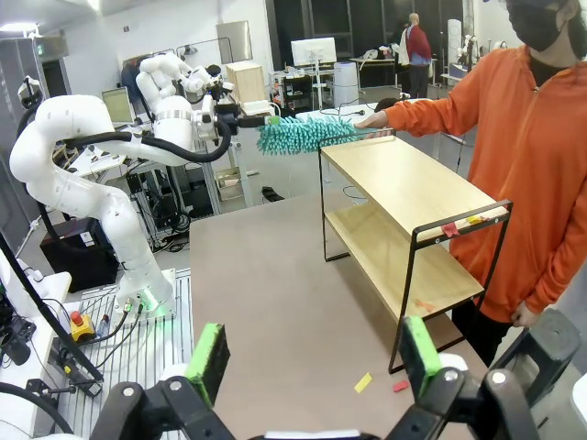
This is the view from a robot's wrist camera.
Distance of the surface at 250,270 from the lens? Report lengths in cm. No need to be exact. 95 cm
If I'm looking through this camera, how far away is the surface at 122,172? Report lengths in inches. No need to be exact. 93 in
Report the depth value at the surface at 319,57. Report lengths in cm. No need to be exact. 401 cm
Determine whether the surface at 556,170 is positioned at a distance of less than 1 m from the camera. Yes
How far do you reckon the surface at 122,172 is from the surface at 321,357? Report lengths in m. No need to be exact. 2.25 m
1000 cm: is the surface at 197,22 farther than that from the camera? No
